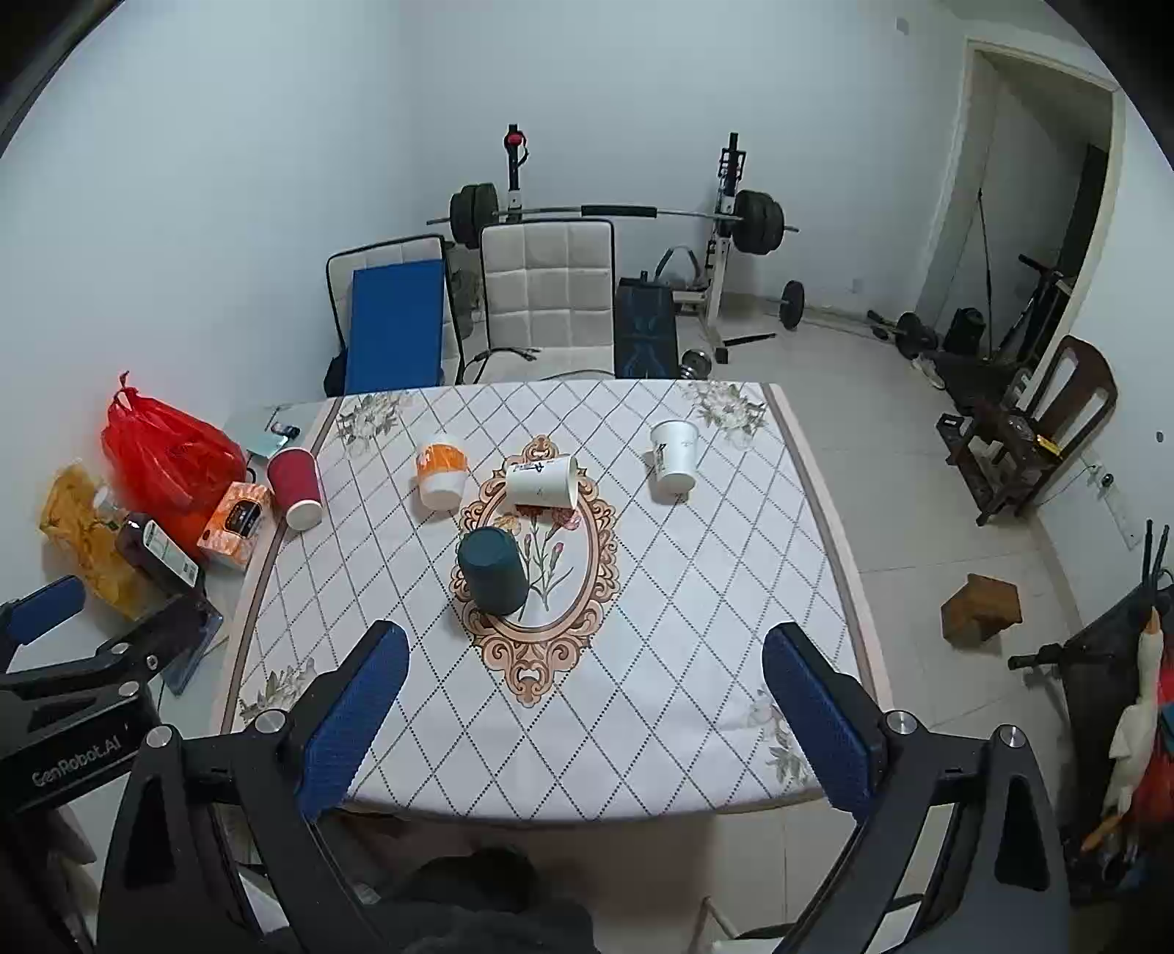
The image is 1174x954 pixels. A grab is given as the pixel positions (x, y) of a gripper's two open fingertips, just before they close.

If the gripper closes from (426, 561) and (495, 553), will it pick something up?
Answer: No

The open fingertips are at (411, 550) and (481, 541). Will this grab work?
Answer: No

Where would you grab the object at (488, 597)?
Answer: [[454, 578], [528, 553]]

